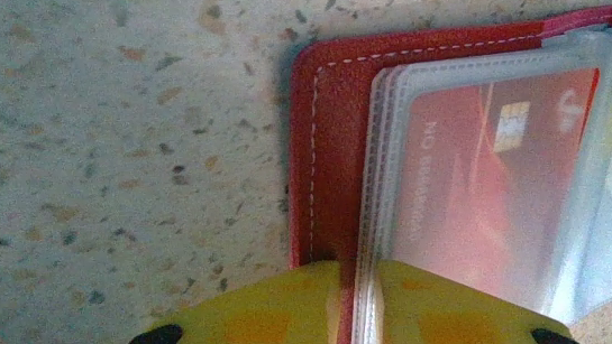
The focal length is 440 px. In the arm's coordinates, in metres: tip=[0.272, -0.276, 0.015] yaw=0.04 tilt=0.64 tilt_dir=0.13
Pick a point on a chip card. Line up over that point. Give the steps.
Chip card: pixel (496, 156)
Going straight down, the gripper lands at: (355, 281)
Gap right in the picture ≈ 0.035 m
Gap up in the picture ≈ 0.022 m
Picture right, in the arm's axes = (cos(yaw), sin(yaw)) = (cos(0.04), sin(0.04)) = (0.999, 0.040)
Picture up, in the arm's axes = (-sin(yaw), cos(yaw)) = (-0.040, 0.999)
Move = gap right × picture right + gap up × picture up = 0.035 × (0.999, 0.040) + 0.022 × (-0.040, 0.999) = (0.034, 0.023) m
Goal = tip + move = (0.272, -0.276) + (0.034, 0.023) = (0.306, -0.253) m
Distance to move = √(0.034² + 0.023²) = 0.041 m
Lined up already (within 0.02 m)? 0.041 ≥ 0.02, so no
